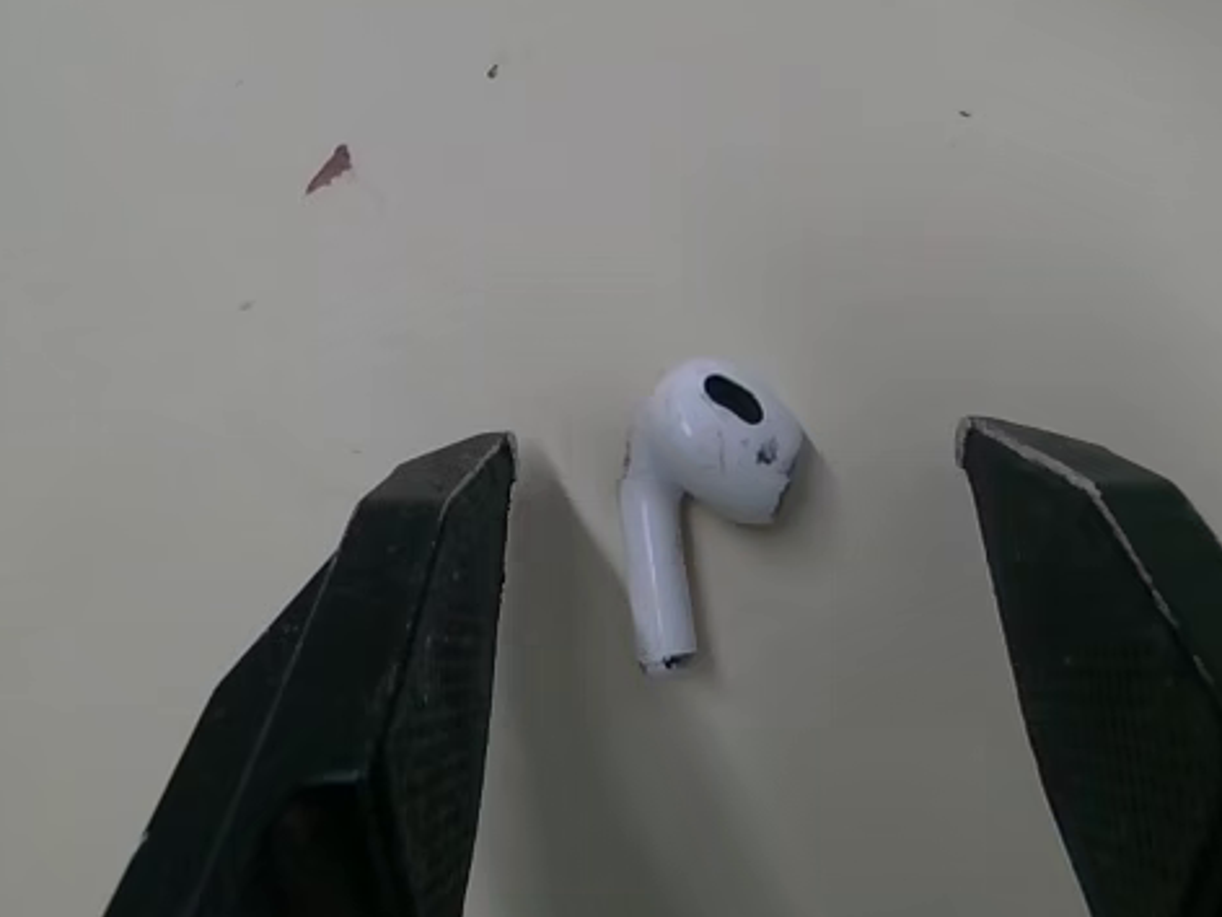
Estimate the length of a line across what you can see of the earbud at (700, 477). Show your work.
Physical size ~ 2.6 cm
Edge pixels: (632, 614), (750, 378)
Size in pixels = sqrt((750 - 632)**2 + (614 - 378)**2) = 264 px
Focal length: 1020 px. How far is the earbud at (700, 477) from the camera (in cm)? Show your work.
Depth = focal length * physical size / size in pixels = 1020 * 2.6 / 264 = 10.0 cm
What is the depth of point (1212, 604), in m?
0.065
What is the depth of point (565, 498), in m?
0.106
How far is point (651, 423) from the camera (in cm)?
10.0
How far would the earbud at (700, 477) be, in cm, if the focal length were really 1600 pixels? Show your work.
Depth = focal length * physical size / size in pixels = 1600 * 2.6 / 264 = 15.8 cm
